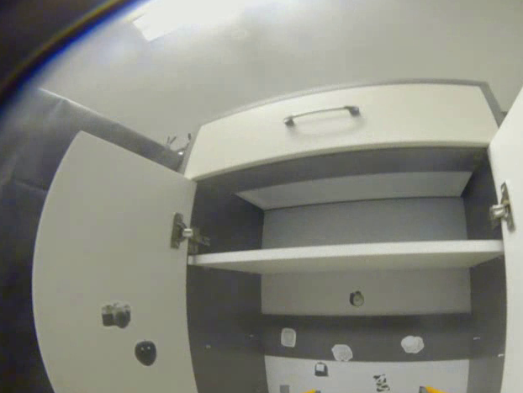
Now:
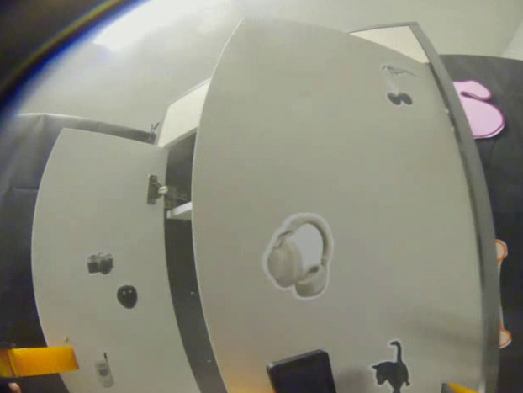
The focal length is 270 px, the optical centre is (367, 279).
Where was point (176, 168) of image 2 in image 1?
[203, 206]
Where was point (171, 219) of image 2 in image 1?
[193, 265]
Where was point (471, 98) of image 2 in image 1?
hidden
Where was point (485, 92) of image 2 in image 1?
hidden
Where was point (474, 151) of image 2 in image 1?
out of view
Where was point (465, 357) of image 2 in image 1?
out of view
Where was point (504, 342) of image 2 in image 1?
out of view
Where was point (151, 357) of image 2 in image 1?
out of view
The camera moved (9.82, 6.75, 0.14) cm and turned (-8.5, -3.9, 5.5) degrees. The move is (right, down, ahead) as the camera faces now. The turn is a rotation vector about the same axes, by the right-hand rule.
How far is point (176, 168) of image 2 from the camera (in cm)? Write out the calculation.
Match in image 1: (203, 206)
Lens distortion: too large to triangulate
Depth: about 38.5 cm
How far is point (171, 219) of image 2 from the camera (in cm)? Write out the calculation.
Match in image 1: (193, 265)
Lens distortion: too large to triangulate
Depth: about 39.1 cm
